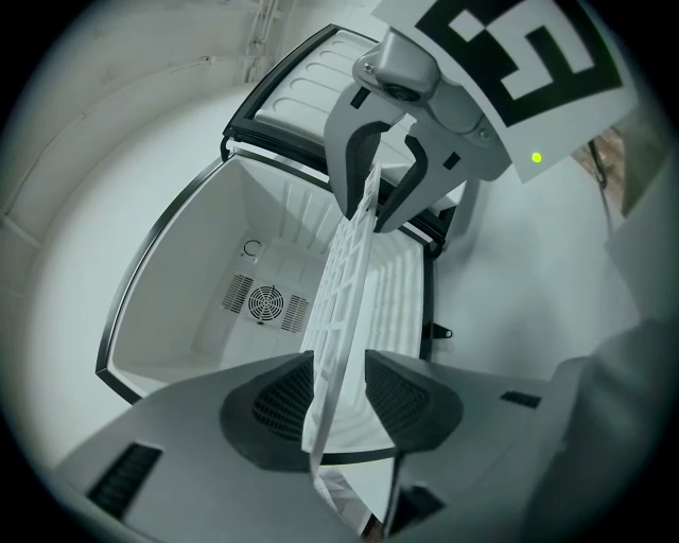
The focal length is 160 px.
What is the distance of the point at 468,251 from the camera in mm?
269

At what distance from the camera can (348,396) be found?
325mm

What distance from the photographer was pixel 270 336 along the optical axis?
33.8 centimetres

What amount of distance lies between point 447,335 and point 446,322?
0.039m

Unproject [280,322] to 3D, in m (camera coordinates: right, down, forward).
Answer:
(-0.143, 0.121, 0.358)

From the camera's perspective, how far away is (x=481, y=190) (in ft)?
0.876

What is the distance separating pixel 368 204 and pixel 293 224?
251 mm

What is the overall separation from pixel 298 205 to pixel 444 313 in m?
0.356

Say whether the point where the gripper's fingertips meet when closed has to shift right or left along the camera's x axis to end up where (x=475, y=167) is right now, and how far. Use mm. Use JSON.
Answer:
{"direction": "right", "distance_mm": 73}

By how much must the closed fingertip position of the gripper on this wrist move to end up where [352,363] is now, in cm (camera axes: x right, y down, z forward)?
(2.2, 18.0, 26.7)

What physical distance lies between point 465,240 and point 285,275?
0.425m

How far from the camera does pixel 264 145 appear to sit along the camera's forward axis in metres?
0.203

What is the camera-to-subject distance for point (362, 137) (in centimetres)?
8.7

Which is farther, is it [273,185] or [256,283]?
[256,283]

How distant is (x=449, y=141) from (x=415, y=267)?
0.278 metres

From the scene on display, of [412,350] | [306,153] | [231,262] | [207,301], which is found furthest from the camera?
[231,262]

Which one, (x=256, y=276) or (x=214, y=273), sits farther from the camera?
(x=256, y=276)

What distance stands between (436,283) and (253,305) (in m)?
0.417

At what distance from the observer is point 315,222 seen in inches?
13.12

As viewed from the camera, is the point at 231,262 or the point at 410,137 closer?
the point at 410,137

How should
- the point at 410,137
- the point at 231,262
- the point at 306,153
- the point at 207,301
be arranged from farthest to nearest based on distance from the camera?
the point at 231,262, the point at 207,301, the point at 306,153, the point at 410,137

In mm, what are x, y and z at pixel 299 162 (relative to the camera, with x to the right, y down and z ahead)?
(-68, -180, 229)

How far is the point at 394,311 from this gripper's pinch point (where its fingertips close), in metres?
0.243

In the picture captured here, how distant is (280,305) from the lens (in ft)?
1.216

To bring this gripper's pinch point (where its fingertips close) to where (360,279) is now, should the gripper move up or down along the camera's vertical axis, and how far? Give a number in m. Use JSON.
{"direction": "up", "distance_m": 0.048}

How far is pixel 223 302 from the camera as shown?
31.9 centimetres

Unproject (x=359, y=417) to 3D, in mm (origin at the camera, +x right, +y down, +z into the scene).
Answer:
(35, 277, 242)
